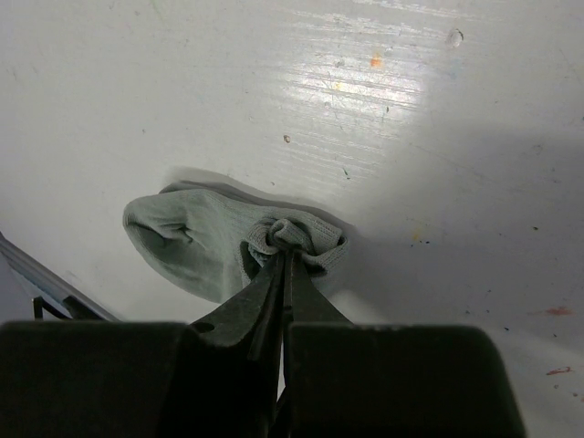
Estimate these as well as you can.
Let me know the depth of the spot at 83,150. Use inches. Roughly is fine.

9 in

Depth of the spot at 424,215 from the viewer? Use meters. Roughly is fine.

0.12 m

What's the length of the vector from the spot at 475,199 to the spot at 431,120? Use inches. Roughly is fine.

1 in

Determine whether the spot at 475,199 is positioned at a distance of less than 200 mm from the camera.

Yes

